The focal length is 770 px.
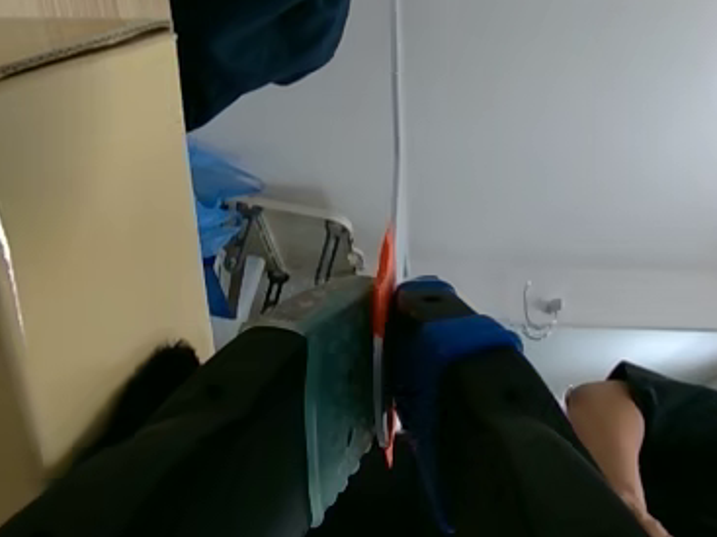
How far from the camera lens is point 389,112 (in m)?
1.70

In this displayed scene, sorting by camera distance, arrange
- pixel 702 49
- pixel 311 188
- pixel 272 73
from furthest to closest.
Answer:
1. pixel 311 188
2. pixel 702 49
3. pixel 272 73

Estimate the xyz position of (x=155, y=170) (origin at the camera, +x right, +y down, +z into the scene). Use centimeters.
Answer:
(-5.2, -2.5, 20.7)

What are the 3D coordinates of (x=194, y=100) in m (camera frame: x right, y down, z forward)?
(-0.127, -0.132, 0.624)

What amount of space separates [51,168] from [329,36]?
0.52 meters

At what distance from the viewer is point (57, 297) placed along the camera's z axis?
0.535ft

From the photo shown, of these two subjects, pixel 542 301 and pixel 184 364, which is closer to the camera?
pixel 184 364

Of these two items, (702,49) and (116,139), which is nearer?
(116,139)

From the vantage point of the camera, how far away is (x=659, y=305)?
2.30 meters

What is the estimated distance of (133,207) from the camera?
0.642 feet

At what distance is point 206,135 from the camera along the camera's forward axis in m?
1.88

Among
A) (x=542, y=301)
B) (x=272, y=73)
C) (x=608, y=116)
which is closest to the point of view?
(x=272, y=73)

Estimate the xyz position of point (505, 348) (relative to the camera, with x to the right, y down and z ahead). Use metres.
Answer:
(0.020, 0.011, 0.101)

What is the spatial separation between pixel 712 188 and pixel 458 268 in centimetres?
90.2

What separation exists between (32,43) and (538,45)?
4.455ft

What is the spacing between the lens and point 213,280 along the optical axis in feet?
6.99

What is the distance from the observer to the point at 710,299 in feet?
7.44

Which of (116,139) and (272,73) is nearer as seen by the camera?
(116,139)

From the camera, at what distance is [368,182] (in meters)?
2.03

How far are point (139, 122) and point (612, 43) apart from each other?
1.34 meters

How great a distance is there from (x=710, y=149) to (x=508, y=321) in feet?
3.12

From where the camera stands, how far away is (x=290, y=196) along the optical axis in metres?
2.15

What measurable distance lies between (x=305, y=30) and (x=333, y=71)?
98.0 centimetres
